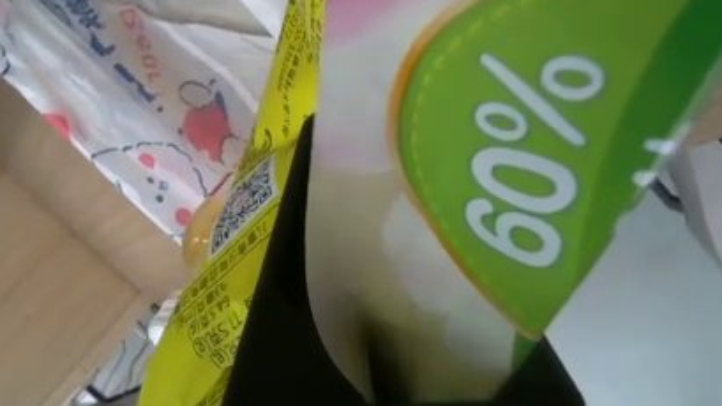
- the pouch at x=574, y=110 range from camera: 5.3 centimetres.
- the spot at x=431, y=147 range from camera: 6.0 centimetres.
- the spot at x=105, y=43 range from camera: 33.5 centimetres.
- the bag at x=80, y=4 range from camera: 32.5 centimetres.
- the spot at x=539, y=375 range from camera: 7.7 centimetres.
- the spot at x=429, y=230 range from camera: 6.6 centimetres.
